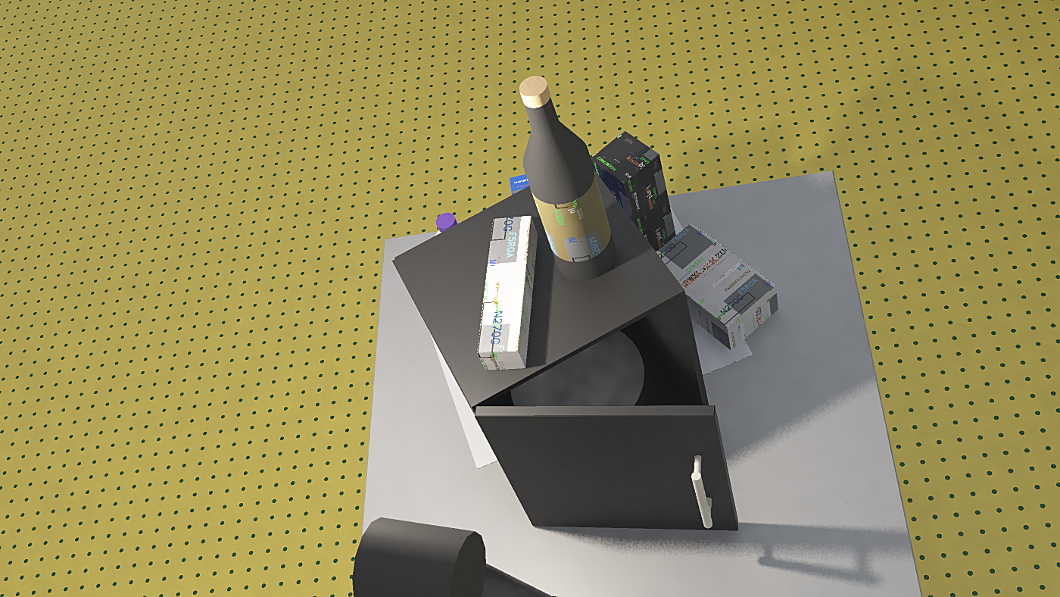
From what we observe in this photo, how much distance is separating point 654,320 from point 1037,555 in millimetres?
943

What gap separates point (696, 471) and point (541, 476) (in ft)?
0.699

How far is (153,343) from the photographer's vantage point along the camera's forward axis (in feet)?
9.355

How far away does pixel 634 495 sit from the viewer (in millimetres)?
1526

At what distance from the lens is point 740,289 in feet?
5.642

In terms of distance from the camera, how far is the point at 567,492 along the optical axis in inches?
60.82

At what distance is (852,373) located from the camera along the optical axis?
167.6 centimetres

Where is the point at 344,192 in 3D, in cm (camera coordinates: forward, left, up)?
(299.5, 46.3, 26.6)

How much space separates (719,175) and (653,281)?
1.359 meters

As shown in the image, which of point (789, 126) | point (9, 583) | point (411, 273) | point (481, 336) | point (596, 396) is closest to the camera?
point (481, 336)

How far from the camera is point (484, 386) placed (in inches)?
56.00

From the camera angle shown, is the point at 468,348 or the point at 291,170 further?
the point at 291,170

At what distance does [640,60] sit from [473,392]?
1.789 metres

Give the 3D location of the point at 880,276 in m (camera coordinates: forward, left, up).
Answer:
(2.504, -0.732, 0.045)

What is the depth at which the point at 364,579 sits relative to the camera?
0.966 meters

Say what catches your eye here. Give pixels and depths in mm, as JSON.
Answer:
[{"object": "box", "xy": [508, 294], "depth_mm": 1441}]

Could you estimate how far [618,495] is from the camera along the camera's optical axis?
153.2cm

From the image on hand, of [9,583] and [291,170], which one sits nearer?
[9,583]
